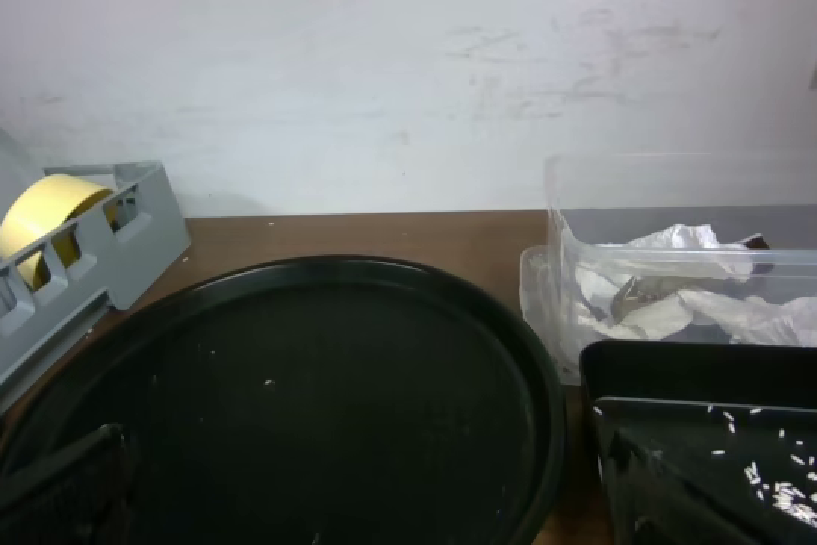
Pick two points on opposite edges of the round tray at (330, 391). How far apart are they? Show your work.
Physical size ≈ 35.5 cm
Edge pixels: (37, 401), (562, 401)
Size in pixels = 562 - 37 = 525 px
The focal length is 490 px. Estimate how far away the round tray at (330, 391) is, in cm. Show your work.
Distance = focal length * physical size / size in pixels = 490 * 35.5 / 525 = 33.1 cm
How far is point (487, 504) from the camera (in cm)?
26.2
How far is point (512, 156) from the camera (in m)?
0.572
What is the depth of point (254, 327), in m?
0.427
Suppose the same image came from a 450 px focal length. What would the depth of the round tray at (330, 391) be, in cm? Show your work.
Distance = focal length * physical size / size in pixels = 450 * 35.5 / 525 = 30.4 cm
